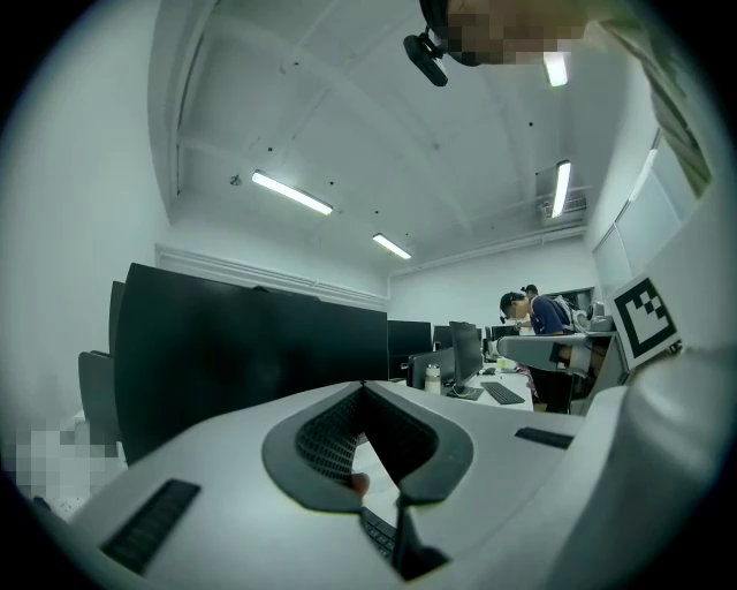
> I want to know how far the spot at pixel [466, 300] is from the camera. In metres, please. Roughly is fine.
Approx. 3.7 meters.
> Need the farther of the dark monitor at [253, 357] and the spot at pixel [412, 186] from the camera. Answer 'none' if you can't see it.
The spot at pixel [412, 186].
